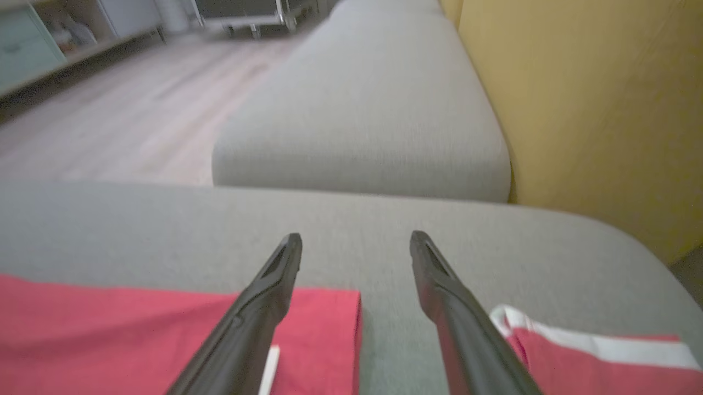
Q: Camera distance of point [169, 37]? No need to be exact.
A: about 8 ft
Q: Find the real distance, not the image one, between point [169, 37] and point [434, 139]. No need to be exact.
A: about 10 ft
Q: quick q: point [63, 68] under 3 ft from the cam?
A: no
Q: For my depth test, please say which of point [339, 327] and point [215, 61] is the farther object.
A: point [215, 61]
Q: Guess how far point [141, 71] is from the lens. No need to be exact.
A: about 6 ft
